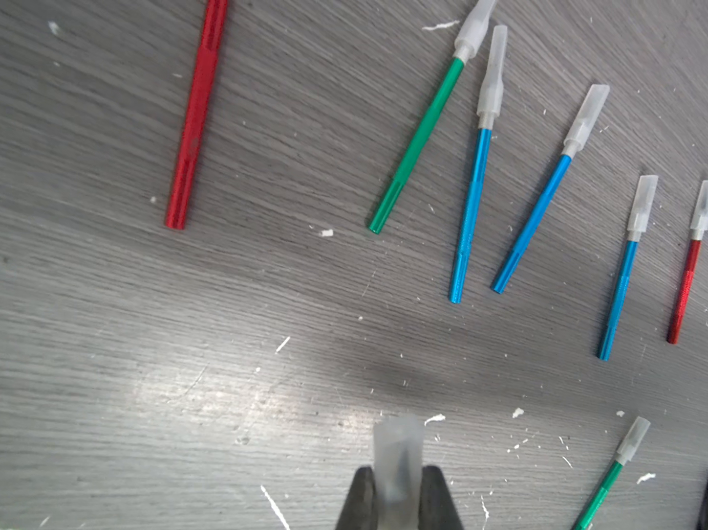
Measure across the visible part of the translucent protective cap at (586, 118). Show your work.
Physical size ≈ 4.9 cm
Opposite edges: (568, 155), (603, 85)
Size in pixels = √((603 - 568)² + (155 - 85)²) = 78 px
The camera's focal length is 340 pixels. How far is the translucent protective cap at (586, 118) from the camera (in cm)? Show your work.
Depth = focal length × physical size / size in pixels = 340 × 4.9 / 78 = 21.4 cm
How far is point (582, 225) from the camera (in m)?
0.25
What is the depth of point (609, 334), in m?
0.28
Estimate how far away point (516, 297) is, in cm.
23.6
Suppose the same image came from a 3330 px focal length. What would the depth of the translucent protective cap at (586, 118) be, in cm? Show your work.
Depth = focal length × physical size / size in pixels = 3330 × 4.9 / 78 = 209.2 cm
